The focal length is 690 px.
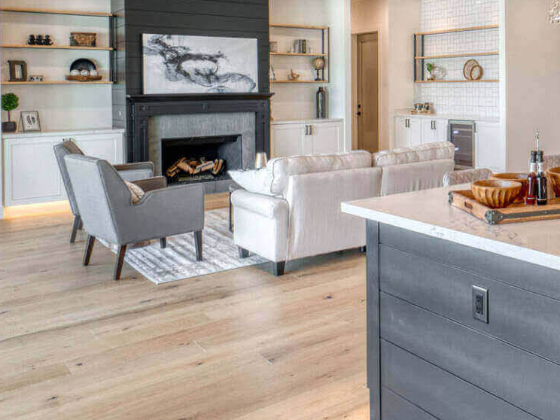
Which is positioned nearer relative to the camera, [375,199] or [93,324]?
[375,199]

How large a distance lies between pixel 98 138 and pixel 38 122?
68 centimetres

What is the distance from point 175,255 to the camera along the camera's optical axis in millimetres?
5572

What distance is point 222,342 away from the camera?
3.65m

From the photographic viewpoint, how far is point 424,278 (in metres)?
2.19

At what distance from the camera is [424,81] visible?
10228mm

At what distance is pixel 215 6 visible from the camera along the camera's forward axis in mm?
8441

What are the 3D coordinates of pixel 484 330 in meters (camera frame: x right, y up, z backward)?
(0.59, -0.35, -1.95)

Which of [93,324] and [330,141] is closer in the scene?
[93,324]

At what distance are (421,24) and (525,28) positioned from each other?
2.43 metres

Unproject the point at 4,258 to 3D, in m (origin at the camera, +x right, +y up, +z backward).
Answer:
(-1.99, -0.35, -5.87)

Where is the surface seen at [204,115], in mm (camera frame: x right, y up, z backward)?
(-826, 1125, -8526)

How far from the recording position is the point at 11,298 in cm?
475

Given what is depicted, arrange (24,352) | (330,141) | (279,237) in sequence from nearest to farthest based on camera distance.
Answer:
(24,352) → (279,237) → (330,141)

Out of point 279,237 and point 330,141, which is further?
point 330,141

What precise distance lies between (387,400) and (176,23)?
6525 millimetres

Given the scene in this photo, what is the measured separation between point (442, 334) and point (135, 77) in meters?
6.56

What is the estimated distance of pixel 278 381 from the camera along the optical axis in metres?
3.12

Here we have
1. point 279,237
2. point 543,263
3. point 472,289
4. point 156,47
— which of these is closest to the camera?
point 543,263

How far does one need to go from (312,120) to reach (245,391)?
270 inches

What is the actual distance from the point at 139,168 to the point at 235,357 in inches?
146

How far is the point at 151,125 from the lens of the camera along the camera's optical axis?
8.28m

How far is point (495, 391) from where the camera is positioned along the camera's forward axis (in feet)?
6.38
